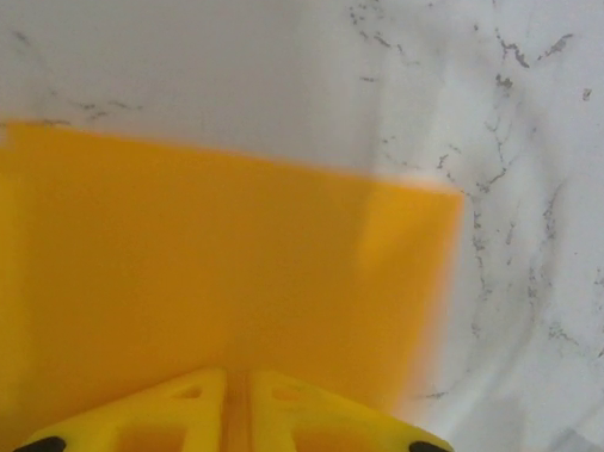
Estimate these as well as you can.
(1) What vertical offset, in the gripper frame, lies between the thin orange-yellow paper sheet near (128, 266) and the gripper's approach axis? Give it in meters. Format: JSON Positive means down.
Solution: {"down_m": -0.033}
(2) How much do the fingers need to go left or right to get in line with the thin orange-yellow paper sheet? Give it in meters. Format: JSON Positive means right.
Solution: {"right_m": -0.018}
